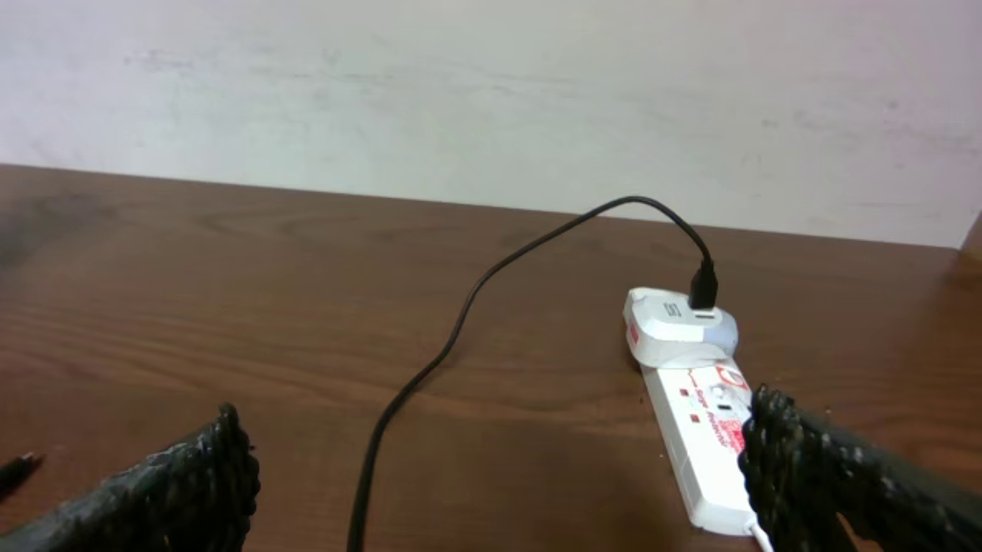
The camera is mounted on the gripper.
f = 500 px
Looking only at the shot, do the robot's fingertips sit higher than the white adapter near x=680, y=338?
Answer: no
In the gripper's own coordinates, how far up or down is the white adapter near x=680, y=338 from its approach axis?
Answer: 10.2 cm down
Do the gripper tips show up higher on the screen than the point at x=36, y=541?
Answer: yes
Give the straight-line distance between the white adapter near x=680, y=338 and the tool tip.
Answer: 26.3 cm
